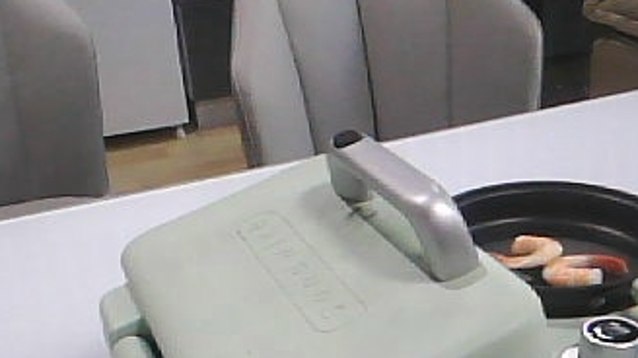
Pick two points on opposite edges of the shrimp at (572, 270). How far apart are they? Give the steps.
Physical span ≈ 5.2 cm
Edges: (543, 270), (627, 270)
Span in the image = 627 - 543 = 84 px
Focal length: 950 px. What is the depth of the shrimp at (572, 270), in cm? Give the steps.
Depth = focal length · physical span / span in the image = 950 · 5.2 / 84 = 58.8 cm
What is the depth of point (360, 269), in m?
0.482
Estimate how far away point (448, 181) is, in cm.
90.5
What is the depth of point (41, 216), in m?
0.898
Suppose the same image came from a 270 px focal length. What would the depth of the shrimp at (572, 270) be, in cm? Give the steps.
Depth = focal length · physical span / span in the image = 270 · 5.2 / 84 = 16.7 cm
